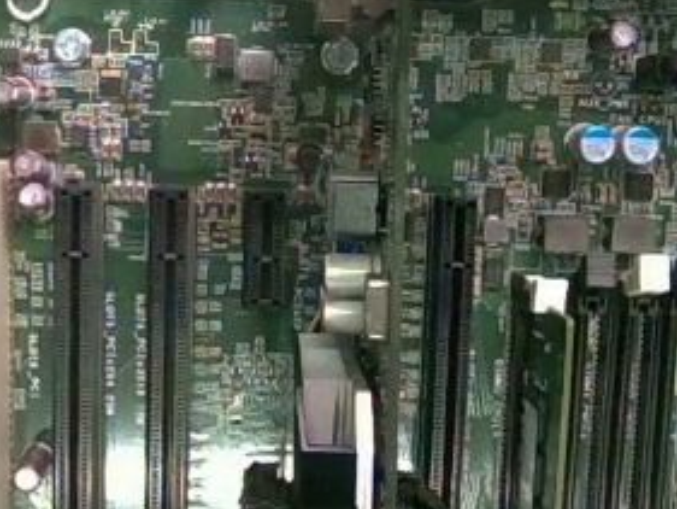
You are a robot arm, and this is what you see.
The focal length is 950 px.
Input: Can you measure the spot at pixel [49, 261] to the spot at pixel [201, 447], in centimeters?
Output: Best guess: 5.4 centimetres.
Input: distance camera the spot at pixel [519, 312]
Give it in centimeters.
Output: It's 21.6 centimetres away.
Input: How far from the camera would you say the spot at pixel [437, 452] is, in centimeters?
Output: Approximately 21.7 centimetres.
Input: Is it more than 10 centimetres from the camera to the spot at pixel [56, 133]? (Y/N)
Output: Y.
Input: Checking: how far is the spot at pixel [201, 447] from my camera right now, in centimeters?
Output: Its depth is about 21.5 centimetres.
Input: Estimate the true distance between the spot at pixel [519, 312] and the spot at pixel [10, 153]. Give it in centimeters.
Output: About 11.8 centimetres, straight-line.
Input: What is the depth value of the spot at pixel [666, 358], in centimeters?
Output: Approximately 21.8 centimetres.
